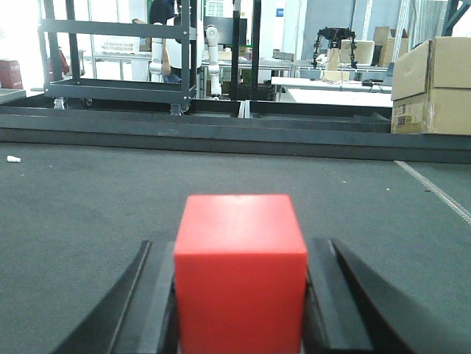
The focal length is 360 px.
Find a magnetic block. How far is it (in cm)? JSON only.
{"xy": [241, 272], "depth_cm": 8.8}
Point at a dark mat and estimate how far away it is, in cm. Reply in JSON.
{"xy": [88, 206], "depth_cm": 69.7}
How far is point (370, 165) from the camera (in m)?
0.97
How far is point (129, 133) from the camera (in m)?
1.02
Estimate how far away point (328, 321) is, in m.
0.10
